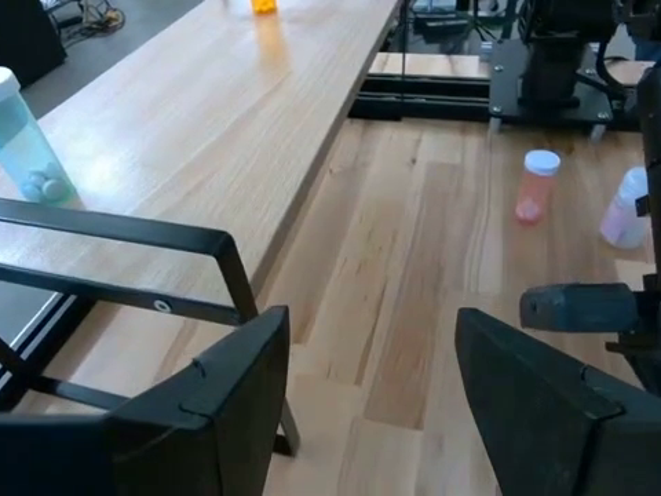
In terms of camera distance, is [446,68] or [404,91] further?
[446,68]

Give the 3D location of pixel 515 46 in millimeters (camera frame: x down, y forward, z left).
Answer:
(-270, 589, -248)

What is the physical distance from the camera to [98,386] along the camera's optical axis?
313 millimetres

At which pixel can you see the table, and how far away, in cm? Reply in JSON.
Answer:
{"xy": [427, 262], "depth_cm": 36.7}

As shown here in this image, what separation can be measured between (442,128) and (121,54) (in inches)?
116.72

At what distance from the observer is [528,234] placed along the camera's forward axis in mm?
379

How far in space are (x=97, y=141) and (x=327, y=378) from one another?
0.675 feet

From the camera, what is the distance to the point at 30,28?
2.651 m

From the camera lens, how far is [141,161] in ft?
0.801

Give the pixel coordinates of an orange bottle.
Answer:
[263, 6]

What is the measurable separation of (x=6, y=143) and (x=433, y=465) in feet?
0.893

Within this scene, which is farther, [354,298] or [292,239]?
[292,239]

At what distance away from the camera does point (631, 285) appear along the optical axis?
331 mm

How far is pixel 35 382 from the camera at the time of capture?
31.7 centimetres

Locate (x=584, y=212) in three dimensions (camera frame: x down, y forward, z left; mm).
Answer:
(-31, 392, -227)

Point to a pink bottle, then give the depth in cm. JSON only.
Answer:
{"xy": [534, 185], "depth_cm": 36.4}

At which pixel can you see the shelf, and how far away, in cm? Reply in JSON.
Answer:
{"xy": [214, 138], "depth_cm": 25.4}

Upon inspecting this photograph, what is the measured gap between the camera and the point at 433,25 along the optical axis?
229.9 centimetres

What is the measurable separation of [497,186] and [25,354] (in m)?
0.414

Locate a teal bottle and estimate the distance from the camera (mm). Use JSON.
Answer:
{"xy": [10, 135], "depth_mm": 199}

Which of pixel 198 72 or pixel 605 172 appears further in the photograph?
pixel 605 172

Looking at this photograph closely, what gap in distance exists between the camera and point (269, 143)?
0.807 ft
